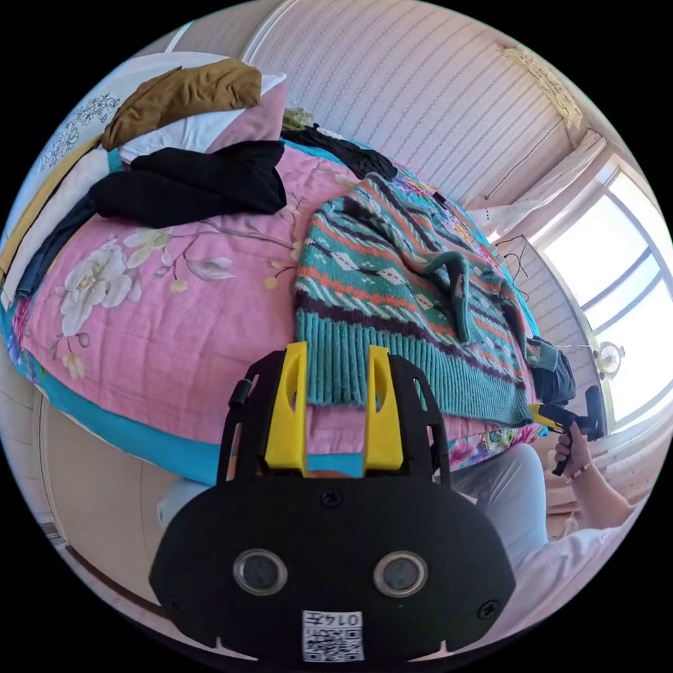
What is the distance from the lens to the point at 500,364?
32.6cm

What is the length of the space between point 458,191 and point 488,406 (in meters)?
2.052

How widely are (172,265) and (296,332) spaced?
0.537ft

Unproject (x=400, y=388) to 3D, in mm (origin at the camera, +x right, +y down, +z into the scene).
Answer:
(29, 21, 90)

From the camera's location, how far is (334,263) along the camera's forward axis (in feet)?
0.767

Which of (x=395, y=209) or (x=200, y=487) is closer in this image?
(x=200, y=487)

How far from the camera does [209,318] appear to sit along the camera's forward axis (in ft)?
0.527

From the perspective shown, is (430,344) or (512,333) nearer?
(430,344)

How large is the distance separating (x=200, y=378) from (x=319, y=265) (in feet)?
0.568

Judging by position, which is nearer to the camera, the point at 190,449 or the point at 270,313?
the point at 190,449

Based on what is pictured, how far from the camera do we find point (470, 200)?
1.350 metres

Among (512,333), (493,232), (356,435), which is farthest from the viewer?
(493,232)

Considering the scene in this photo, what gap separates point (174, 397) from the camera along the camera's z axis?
4.98 inches

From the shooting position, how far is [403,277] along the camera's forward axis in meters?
0.267

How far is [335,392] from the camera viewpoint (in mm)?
175

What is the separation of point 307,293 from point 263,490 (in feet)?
0.588

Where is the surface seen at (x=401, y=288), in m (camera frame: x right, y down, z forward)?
(0.081, -0.073, 0.245)

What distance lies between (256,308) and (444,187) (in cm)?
209.6

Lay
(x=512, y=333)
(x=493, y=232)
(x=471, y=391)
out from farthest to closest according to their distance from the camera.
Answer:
(x=493, y=232) > (x=512, y=333) > (x=471, y=391)

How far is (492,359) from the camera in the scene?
31.4 cm

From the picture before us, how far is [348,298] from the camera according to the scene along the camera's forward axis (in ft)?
0.716

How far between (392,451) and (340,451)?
0.124 m

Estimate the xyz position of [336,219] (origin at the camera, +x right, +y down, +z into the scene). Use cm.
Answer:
(-0.5, -19.6, 27.5)
